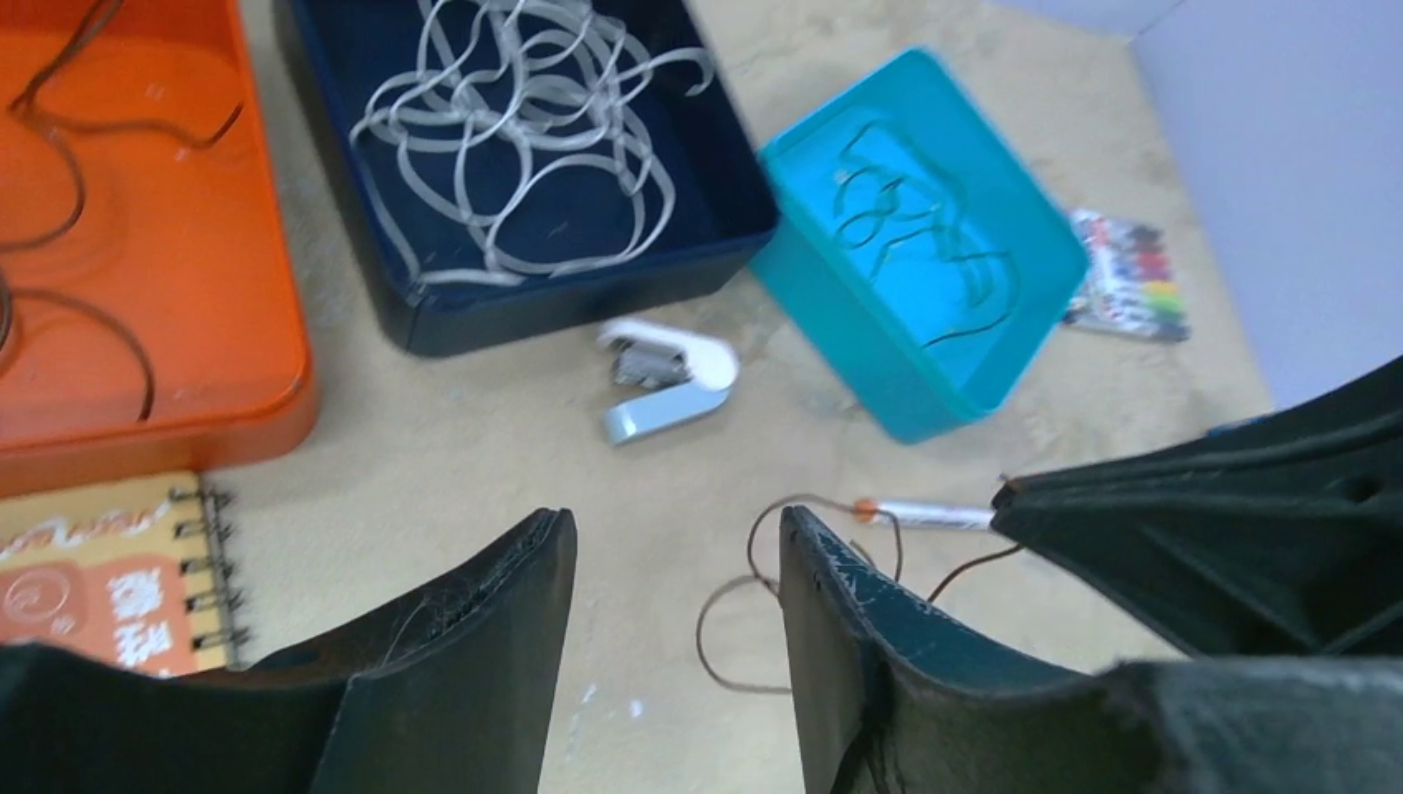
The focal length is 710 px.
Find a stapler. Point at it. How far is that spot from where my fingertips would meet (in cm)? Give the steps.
Where the fingertips would meet: pixel (674, 524), depth ~ 14.8 cm
Stapler: pixel (679, 363), depth ~ 33.6 cm
Ahead = object depth - fingertip depth = 33.6 - 14.8 = 18.8 cm
Right of the fingertips ~ -0.8 cm
Down from the fingertips ~ -4.4 cm
Distance = sqrt(ahead**2 + right**2 + down**2) = sqrt(18.8**2 + (-0.8)**2 + (-4.4)**2) = 19.3 cm
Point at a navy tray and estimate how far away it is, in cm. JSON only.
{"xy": [348, 40], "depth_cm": 32.8}
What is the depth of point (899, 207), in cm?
47.2
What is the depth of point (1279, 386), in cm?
64.3
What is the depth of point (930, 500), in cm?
41.0
